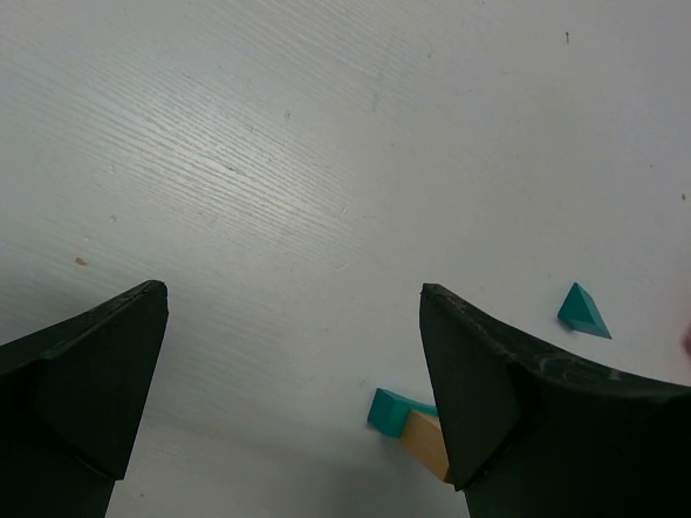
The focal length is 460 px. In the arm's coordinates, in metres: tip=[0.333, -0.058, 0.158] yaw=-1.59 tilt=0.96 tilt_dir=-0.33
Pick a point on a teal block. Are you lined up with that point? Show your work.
Teal block: at (390, 407)
Going straight down, the gripper lands at: (205, 271)
Offset right in the image ≈ 0.121 m
Offset up in the image ≈ -0.094 m
Image right, in the arm's axes = (cos(yaw), sin(yaw)) = (cos(-1.59), sin(-1.59)) = (-0.019, -1.000)
Image up, in the arm's axes = (-sin(yaw), cos(yaw)) = (1.000, -0.019)
Move = offset right × image right + offset up × image up = 0.121 × (-0.019, -1.000) + (-0.094) × (1.000, -0.019) = (-0.096, -0.119) m
Target = tip + move = (0.333, -0.058) + (-0.096, -0.119) = (0.237, -0.177) m
Distance to move = √((-0.096)² + (-0.119)²) = 0.153 m
Lined up (within 0.02 m)? 0.153 ≥ 0.02, so no
